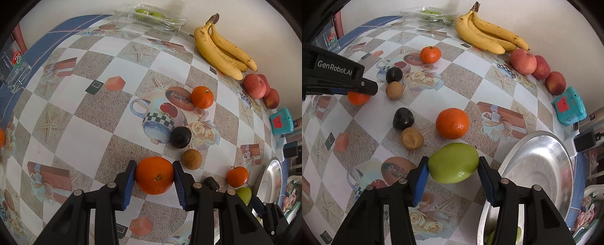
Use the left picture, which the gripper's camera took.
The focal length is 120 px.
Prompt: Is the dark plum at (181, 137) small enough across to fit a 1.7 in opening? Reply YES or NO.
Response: YES

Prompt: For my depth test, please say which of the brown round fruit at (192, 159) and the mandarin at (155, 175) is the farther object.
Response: brown round fruit

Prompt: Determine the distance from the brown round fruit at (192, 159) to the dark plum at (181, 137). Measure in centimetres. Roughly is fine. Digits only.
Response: 3

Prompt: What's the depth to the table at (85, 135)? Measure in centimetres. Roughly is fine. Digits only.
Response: 13

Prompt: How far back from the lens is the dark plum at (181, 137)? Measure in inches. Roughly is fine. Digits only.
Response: 5

